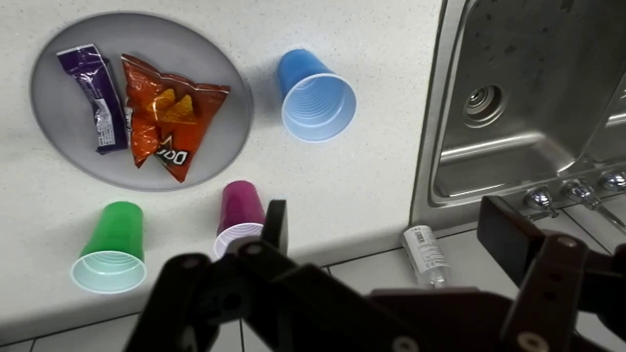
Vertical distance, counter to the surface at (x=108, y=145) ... 3.1 centimeters
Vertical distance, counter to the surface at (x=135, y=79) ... 4.7 centimeters
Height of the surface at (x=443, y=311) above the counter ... 43.5 centimeters
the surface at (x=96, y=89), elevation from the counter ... 3.4 centimeters
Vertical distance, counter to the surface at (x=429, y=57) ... 0.0 centimeters
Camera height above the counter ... 47.3 centimeters
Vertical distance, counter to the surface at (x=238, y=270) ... 40.3 centimeters
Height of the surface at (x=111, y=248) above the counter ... 10.9 centimeters
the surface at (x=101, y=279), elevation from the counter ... 10.0 centimeters
